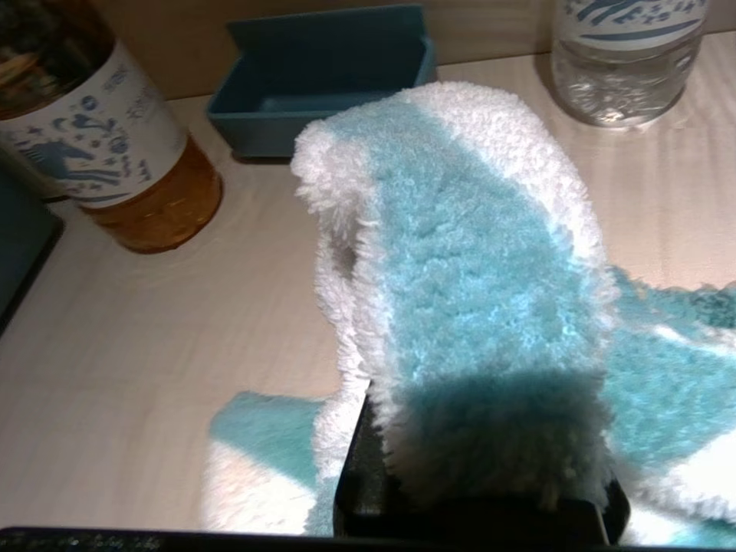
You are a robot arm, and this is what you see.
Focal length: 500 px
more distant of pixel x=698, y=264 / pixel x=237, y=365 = pixel x=237, y=365
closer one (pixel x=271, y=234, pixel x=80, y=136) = pixel x=80, y=136
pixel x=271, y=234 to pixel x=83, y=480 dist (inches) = 5.3
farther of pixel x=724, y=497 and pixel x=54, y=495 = pixel x=54, y=495
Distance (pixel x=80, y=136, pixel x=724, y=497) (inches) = 10.2
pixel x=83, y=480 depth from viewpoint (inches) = 8.3
